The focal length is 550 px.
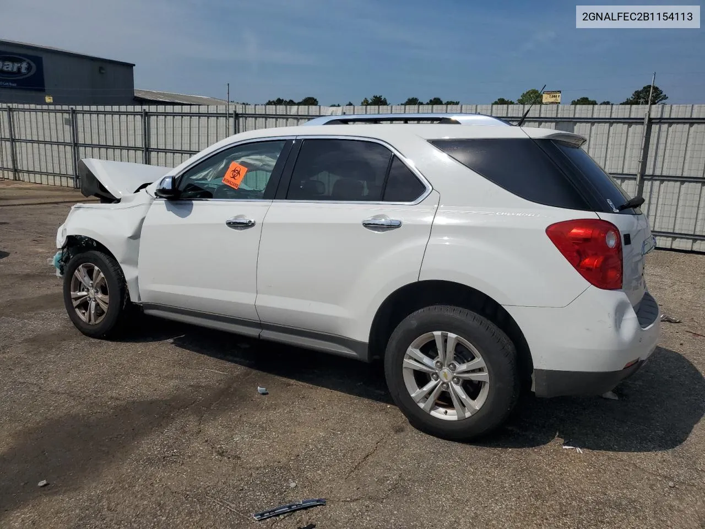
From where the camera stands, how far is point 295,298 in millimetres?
3658

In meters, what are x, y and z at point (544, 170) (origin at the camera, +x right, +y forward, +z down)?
(1.05, 3.02, -0.51)

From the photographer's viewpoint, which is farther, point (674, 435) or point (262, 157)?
point (262, 157)

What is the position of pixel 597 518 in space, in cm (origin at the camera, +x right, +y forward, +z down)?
(114, 256, 118)

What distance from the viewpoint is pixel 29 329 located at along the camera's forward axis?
16.4 feet

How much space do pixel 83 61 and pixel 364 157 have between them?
1428 inches

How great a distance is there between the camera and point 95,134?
18031 millimetres

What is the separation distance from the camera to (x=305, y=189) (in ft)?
12.2

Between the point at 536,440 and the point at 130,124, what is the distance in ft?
55.4

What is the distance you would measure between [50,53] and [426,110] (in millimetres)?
28883

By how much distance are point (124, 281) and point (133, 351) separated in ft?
1.92

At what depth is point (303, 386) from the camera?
13.1ft

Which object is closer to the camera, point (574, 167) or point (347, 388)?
point (574, 167)

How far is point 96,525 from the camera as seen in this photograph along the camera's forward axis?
245 centimetres

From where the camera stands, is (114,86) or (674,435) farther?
(114,86)

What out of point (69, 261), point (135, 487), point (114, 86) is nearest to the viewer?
point (135, 487)

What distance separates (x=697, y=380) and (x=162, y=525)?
3.91 m

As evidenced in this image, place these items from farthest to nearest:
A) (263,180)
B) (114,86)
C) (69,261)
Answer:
(114,86), (69,261), (263,180)

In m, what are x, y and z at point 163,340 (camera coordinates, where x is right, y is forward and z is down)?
(-1.66, 4.83, 0.67)

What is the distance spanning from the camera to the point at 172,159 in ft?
53.2

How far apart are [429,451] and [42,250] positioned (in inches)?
301

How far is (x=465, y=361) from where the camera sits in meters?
3.13

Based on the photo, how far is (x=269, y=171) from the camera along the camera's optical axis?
398 centimetres
